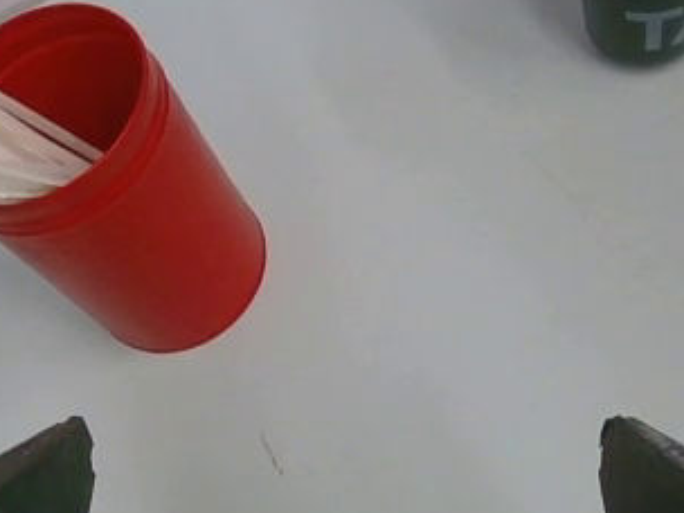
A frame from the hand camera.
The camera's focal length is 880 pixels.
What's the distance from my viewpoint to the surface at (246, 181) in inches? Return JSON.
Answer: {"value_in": 20.8}
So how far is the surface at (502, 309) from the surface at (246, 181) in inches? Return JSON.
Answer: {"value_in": 6.9}
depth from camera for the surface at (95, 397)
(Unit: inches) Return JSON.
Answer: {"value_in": 19.0}
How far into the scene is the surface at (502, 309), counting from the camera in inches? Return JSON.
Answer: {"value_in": 17.6}
